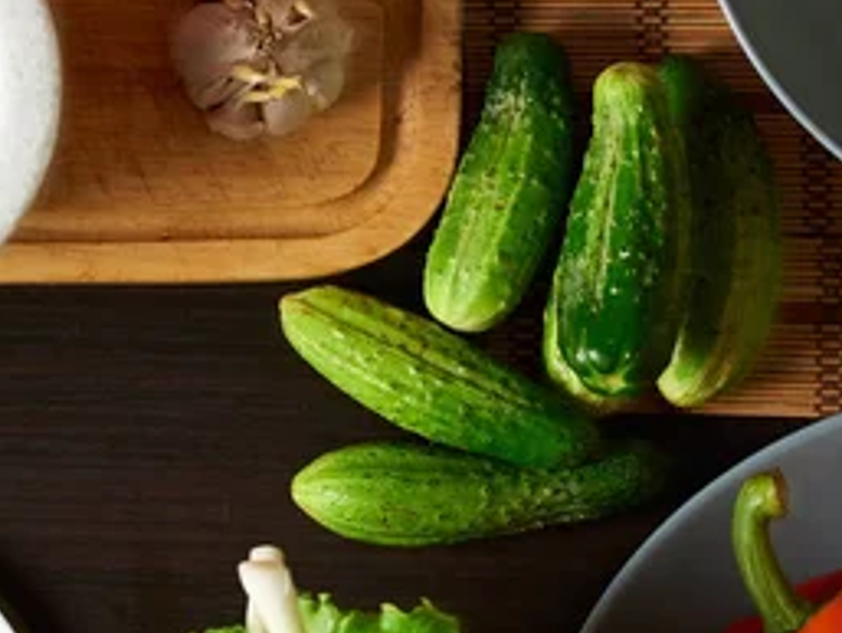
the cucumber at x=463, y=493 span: 11 centimetres
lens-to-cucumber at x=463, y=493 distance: 92 centimetres
